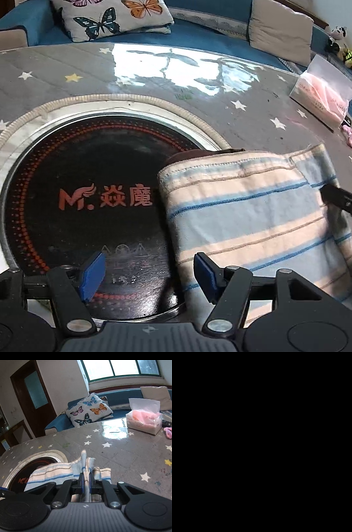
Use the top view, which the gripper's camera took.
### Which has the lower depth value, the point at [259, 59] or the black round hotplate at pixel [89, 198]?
The black round hotplate at pixel [89, 198]

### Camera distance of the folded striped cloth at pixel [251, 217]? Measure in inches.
8.0 in

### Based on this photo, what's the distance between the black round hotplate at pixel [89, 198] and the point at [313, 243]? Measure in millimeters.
221 mm

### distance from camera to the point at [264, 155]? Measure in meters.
0.233 m

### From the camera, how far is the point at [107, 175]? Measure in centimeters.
23.1 cm

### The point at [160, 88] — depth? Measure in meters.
0.332 m

